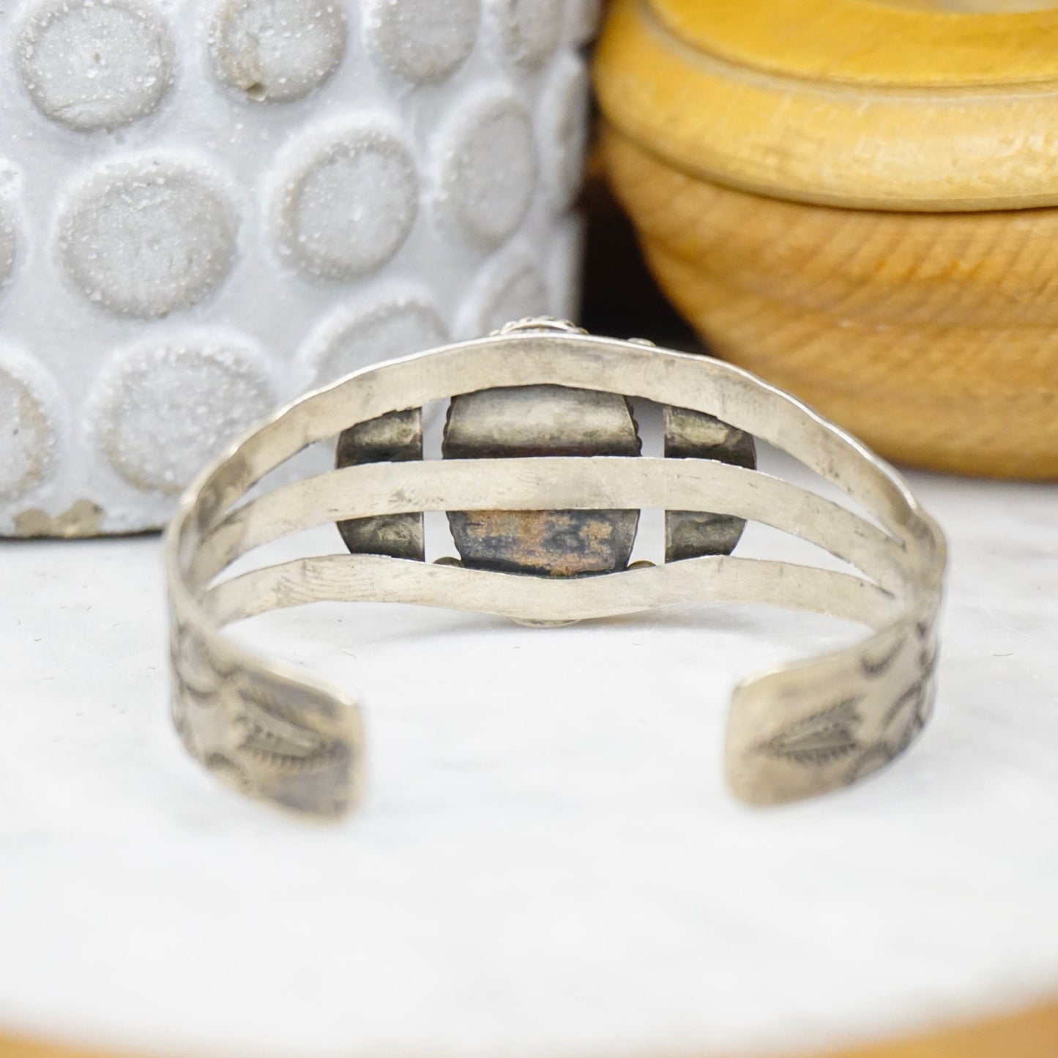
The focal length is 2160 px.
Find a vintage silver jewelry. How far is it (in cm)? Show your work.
Location: (553, 547)
Endpoints: (166, 547), (944, 553)
Span in the image = √((944 − 166)² + (553 − 547)²) = 778 px
Real span ≈ 5.9 cm
Distance from the camera = focal length × real span ÷ span in the image = 2160 × 5.9 ÷ 778 = 16.4 cm
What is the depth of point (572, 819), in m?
0.139
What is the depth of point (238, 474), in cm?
15.8
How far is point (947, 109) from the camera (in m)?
0.166
